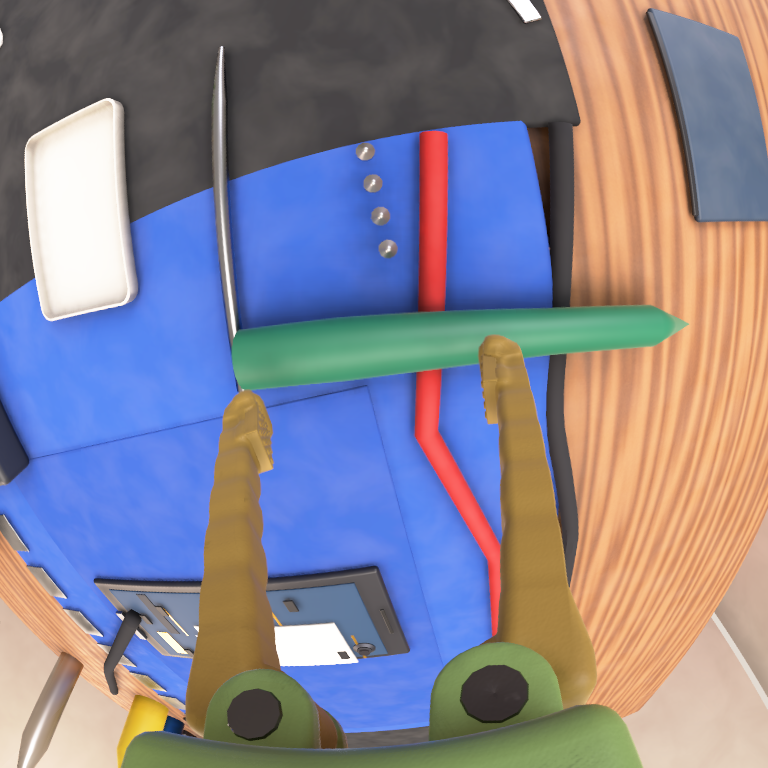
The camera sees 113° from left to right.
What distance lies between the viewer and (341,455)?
10.35 inches

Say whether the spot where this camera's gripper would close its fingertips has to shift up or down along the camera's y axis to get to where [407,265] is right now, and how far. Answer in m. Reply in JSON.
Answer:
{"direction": "up", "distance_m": 0.070}

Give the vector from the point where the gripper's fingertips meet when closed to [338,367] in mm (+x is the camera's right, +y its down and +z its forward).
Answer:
(-18, -10, 30)

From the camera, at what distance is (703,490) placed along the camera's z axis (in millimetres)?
319

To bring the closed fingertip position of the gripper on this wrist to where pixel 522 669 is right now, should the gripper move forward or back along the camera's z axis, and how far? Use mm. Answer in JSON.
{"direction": "back", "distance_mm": 132}

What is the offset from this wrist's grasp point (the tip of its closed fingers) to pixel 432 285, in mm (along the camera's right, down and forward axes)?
(33, -56, 37)

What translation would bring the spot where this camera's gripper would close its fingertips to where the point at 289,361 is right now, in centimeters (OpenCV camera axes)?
(-4.4, -1.3, 2.7)

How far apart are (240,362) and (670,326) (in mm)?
265

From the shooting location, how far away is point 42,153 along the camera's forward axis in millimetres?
167

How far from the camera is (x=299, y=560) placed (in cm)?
30.3

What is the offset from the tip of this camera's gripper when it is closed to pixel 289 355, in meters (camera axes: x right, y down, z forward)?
(-0.044, -0.016, 0.027)

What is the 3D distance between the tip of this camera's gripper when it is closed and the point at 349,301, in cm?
7.3

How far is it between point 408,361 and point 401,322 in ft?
0.069

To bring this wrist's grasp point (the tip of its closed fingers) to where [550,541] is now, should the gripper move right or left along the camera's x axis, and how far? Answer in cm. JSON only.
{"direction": "right", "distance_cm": 3.7}

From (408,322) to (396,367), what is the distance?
0.081ft

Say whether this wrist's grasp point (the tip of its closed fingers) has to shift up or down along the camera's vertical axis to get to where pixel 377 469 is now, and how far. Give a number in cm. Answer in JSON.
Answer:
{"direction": "down", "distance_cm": 5.8}

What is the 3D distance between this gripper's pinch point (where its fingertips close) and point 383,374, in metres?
0.040

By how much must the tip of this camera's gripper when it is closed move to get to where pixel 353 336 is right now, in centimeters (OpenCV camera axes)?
(-1.0, -2.6, 2.7)

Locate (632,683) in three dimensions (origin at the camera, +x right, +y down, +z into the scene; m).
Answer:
(0.541, 0.652, 0.544)

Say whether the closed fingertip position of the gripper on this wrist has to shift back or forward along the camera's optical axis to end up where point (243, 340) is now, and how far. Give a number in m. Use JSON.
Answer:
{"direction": "forward", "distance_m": 0.029}
